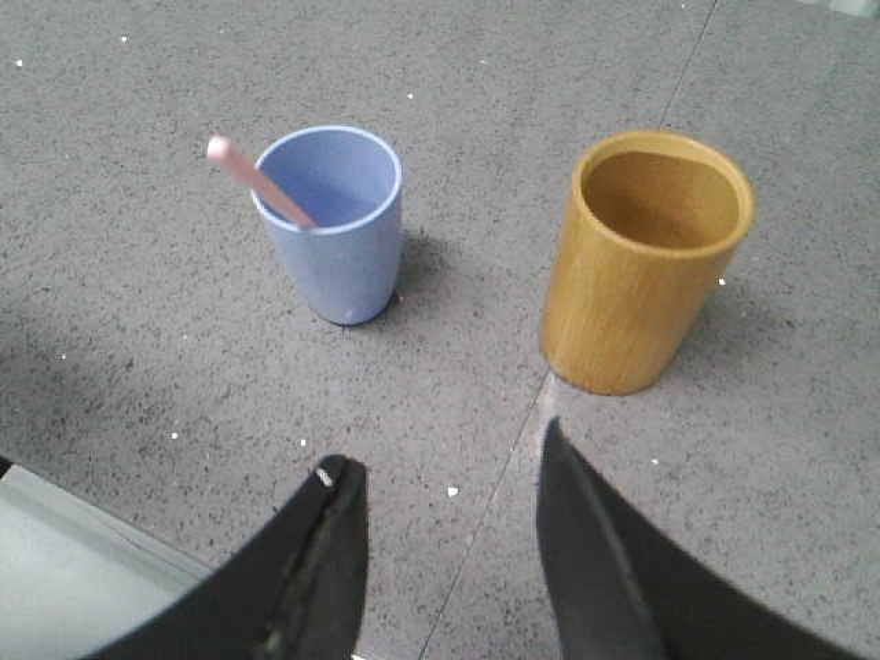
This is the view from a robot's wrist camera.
the bamboo cylinder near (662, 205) left or right of hand ... Right.
distance camera to the bamboo cylinder ... 36.1 cm.
